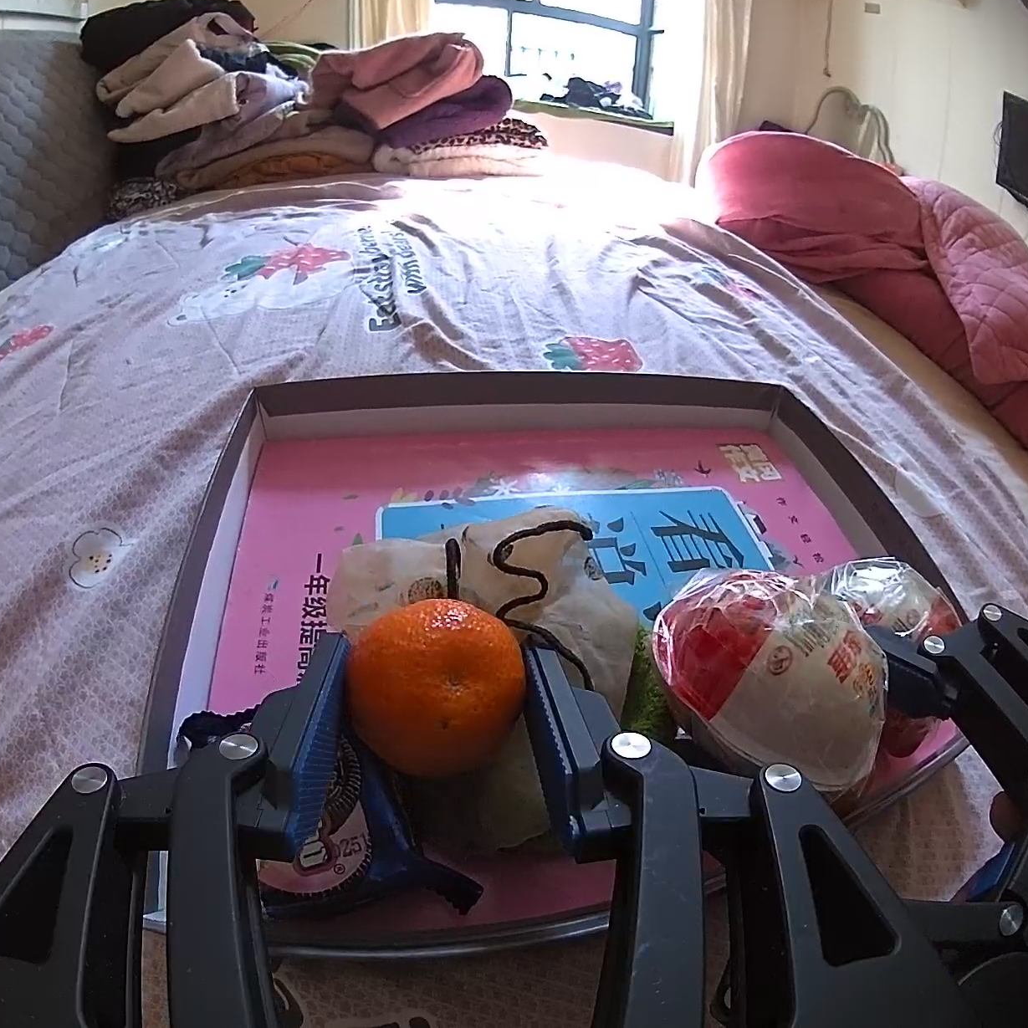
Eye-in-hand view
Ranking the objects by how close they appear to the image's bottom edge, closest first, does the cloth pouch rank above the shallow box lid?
yes

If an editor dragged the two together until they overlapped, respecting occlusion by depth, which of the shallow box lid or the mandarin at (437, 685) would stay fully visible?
the mandarin

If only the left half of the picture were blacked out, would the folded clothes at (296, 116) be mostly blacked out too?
yes

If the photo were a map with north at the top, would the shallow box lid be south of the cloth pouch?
no

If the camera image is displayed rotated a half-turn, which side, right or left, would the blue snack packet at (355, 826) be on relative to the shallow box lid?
right

